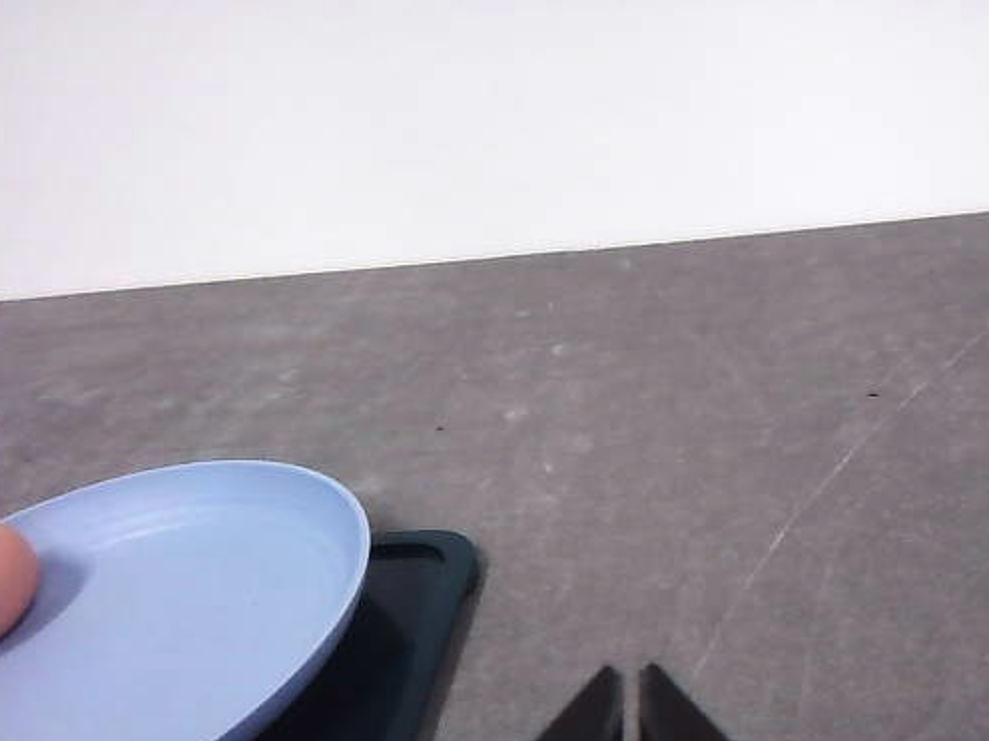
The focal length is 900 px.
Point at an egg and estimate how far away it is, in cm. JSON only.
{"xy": [4, 566], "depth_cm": 33.3}
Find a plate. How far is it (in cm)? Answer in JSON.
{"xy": [200, 586], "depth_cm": 35.2}
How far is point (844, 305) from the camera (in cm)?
56.1
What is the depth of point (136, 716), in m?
0.298
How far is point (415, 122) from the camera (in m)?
0.657
